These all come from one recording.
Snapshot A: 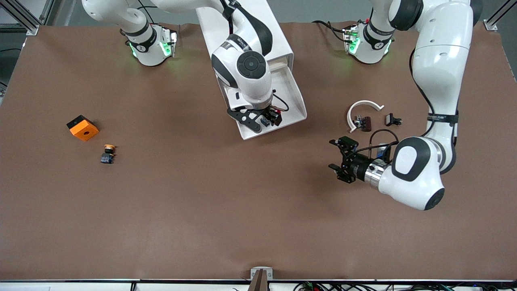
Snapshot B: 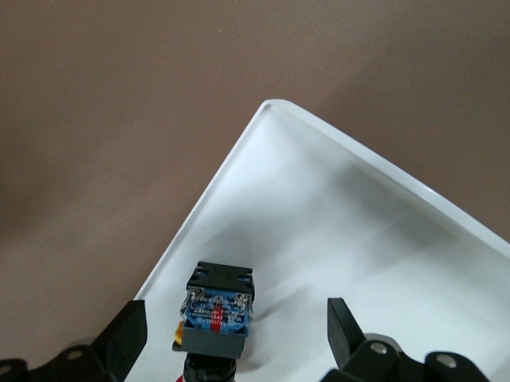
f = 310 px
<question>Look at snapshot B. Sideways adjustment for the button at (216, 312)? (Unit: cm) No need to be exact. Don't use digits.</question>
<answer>One centimetre left.</answer>
